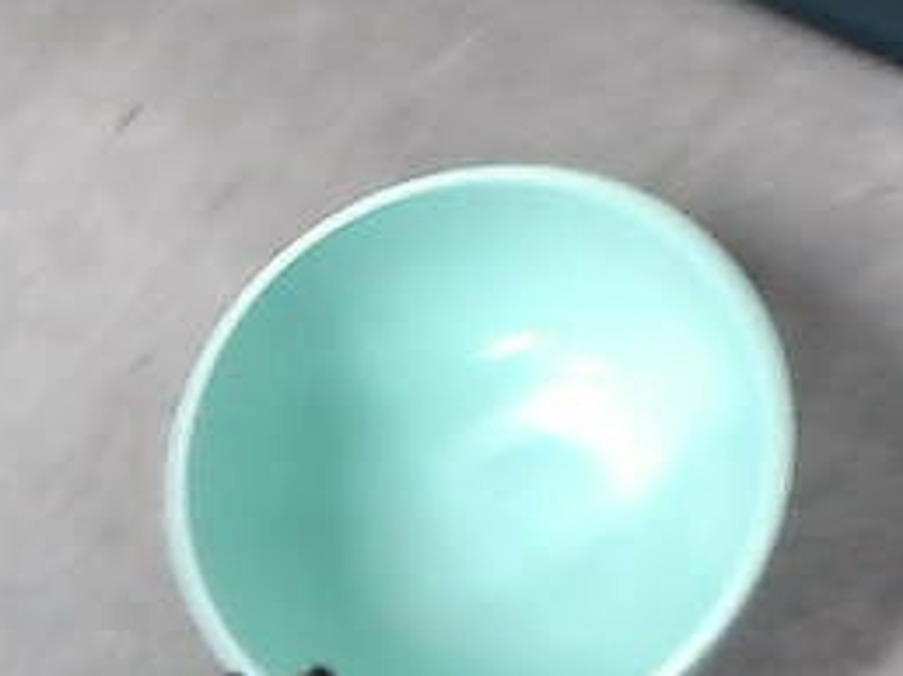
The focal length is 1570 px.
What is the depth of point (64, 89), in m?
0.455
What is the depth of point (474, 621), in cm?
33.3
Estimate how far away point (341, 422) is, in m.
0.350
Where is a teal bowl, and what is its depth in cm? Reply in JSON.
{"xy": [488, 422], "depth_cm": 35.2}
